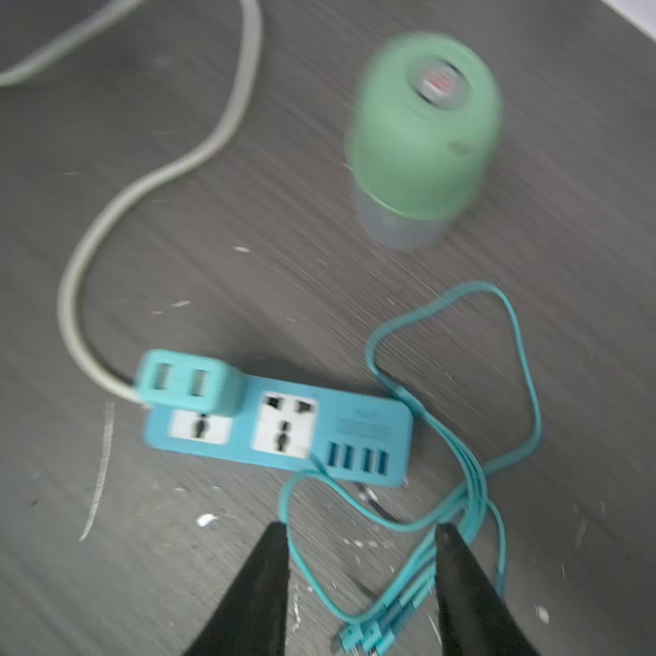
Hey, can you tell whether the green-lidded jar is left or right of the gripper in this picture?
right
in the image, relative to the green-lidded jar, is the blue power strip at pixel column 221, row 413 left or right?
left
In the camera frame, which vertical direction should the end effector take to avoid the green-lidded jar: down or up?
down
